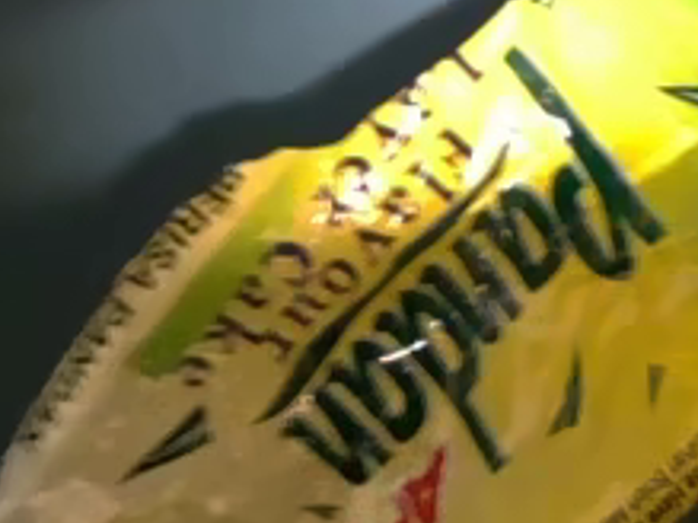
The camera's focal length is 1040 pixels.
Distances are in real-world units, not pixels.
* **spatial distance point (7, 170) to point (403, 17):** 5 centimeters
* **point (613, 294) camera distance:** 9 centimeters
* **point (7, 170) depth value:** 12 centimeters
* **3D distance between point (132, 307) and point (613, 294):** 4 centimeters
